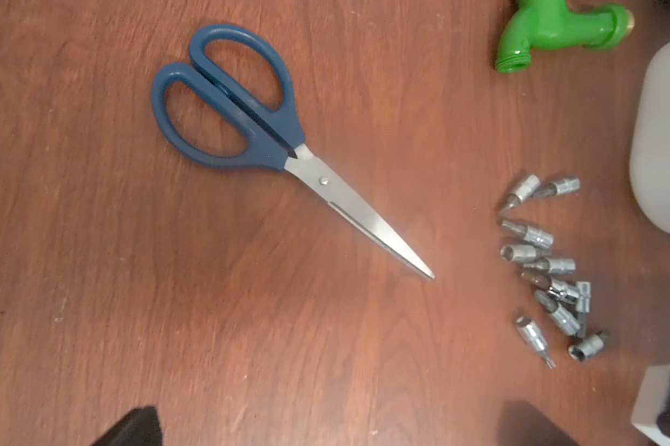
1. Viewed in portrait after an anticlockwise quarter-turn, does the green tap fitting lie toward the bottom or top?
A) bottom B) top
B
2. If the gripper moved sideways into the green tap fitting, which side of the gripper, right or left, would trail behind the contact, as the camera sees it?
A) left B) right
A
